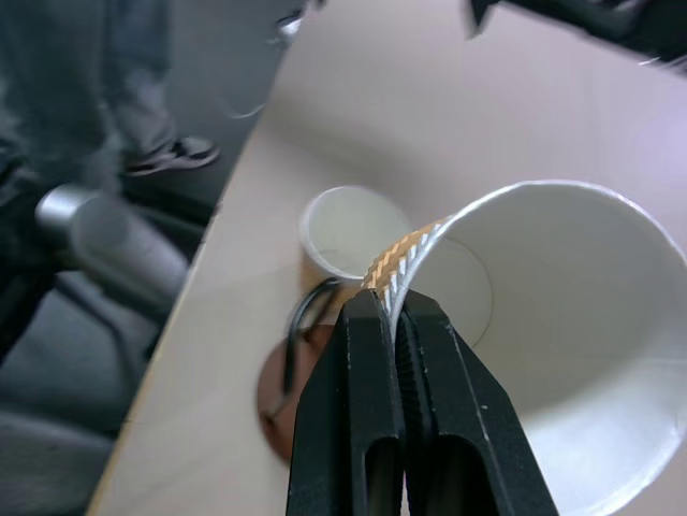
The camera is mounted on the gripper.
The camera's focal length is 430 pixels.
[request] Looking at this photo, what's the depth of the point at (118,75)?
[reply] approximately 0.902 metres
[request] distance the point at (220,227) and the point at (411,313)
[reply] approximately 0.304 metres
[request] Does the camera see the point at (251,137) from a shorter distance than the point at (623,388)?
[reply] no
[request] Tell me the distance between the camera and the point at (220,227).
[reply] approximately 0.356 metres
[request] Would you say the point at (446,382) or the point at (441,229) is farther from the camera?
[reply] the point at (441,229)
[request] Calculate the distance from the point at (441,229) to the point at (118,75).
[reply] approximately 1.030 metres
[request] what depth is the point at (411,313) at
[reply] approximately 0.076 metres
